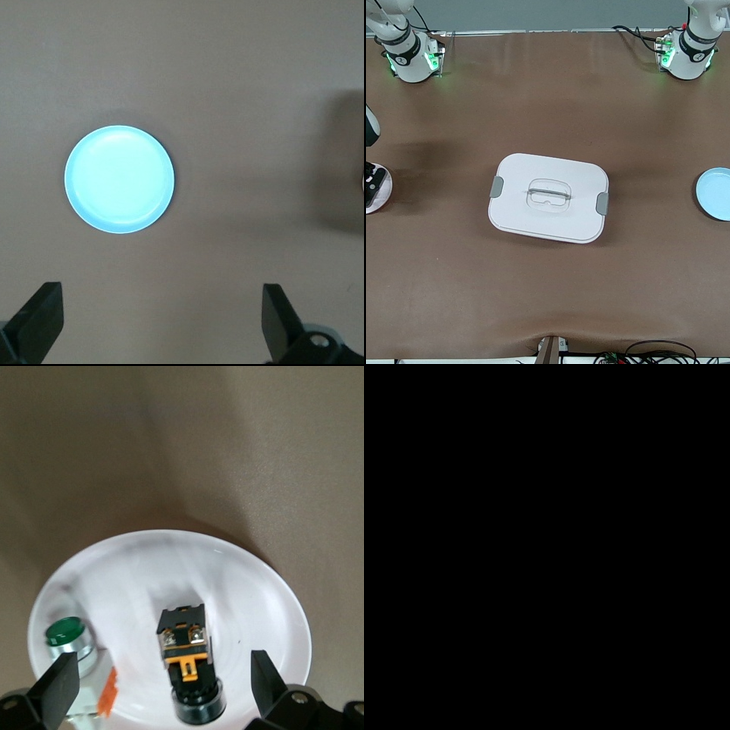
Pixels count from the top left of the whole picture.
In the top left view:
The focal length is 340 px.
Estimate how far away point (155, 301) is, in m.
0.623
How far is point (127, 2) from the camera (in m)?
0.558
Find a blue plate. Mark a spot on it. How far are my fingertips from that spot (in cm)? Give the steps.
Where the fingertips would meet: at (162, 302), depth ≈ 16.4 cm
Blue plate: at (120, 179), depth ≈ 58.9 cm
Ahead = object depth - fingertip depth = 58.9 - 16.4 = 42.5 cm
Right of the fingertips ≈ -9.8 cm
Down from the fingertips ≈ -5.4 cm
Distance = sqrt(ahead^2 + right^2 + down^2) = sqrt(42.5^2 + (-9.8)^2 + (-5.4)^2) = 43.9 cm
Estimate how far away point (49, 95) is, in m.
0.572
